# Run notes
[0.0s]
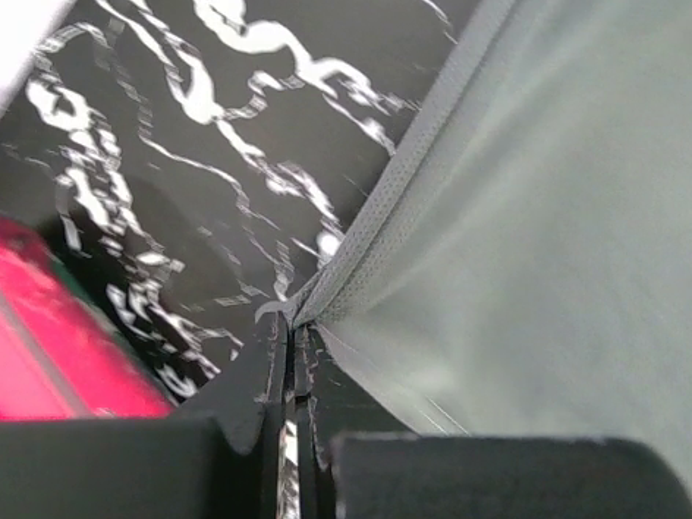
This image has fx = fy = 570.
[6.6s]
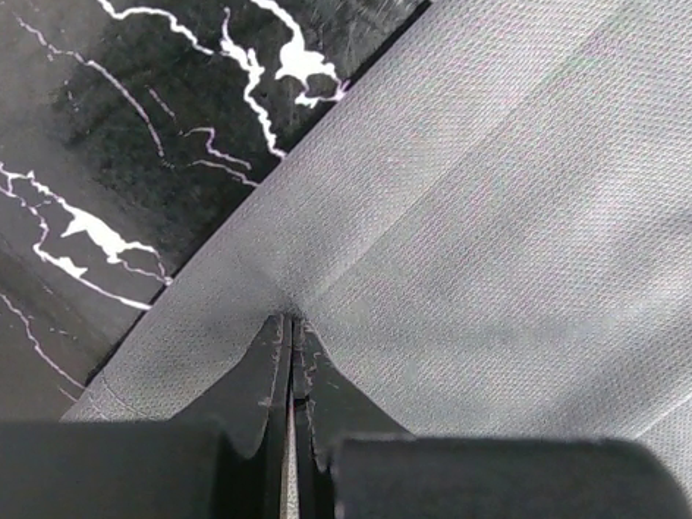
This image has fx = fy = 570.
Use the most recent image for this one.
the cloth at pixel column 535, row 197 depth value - 5.7 inches
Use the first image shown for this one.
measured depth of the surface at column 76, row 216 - 12.4 inches
